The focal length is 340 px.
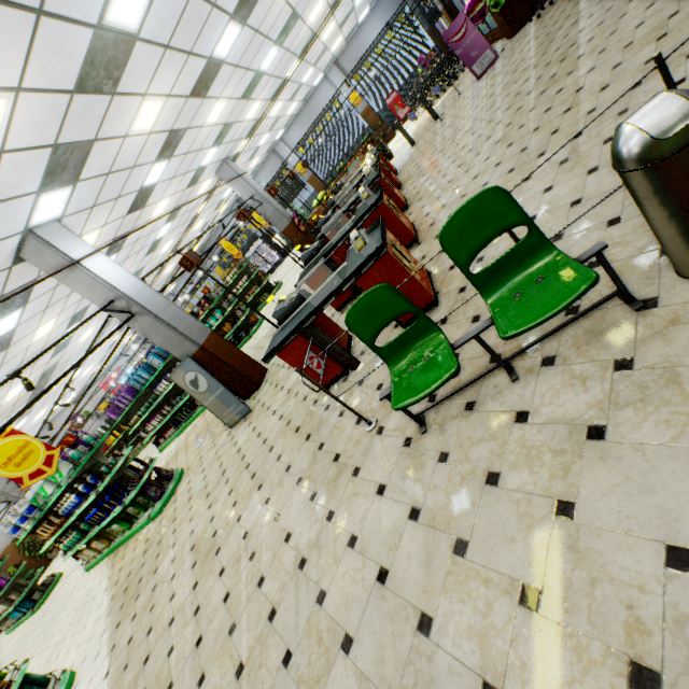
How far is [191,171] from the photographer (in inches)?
447

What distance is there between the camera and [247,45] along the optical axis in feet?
27.4

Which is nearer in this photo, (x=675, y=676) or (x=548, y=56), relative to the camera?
(x=675, y=676)

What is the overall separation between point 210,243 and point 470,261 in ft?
89.6

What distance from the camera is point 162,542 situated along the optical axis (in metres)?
6.29

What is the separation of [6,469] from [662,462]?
6284mm

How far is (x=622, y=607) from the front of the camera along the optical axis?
1.36m

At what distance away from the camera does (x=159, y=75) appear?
6.17m

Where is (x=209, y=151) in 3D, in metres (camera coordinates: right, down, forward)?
(-4.51, -6.45, 11.49)

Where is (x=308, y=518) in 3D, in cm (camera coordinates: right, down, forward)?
(-35, 168, 332)

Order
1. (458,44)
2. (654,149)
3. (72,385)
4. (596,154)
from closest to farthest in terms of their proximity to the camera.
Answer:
(654,149) < (596,154) < (458,44) < (72,385)

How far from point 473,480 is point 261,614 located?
2263 millimetres

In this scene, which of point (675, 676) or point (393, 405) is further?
point (393, 405)

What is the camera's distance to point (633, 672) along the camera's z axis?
49.0 inches

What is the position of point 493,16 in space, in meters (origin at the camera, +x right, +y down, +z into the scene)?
(4.72, -10.37, 10.90)

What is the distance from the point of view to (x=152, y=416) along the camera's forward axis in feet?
41.7

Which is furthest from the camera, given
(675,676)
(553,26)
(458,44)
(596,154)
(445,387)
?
(458,44)

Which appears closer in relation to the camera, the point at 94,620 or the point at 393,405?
the point at 393,405

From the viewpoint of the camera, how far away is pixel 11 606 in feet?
40.1

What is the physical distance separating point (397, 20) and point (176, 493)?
78.6 feet

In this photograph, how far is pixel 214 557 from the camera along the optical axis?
4.32 meters

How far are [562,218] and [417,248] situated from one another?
262 cm

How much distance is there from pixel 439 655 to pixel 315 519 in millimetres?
1655
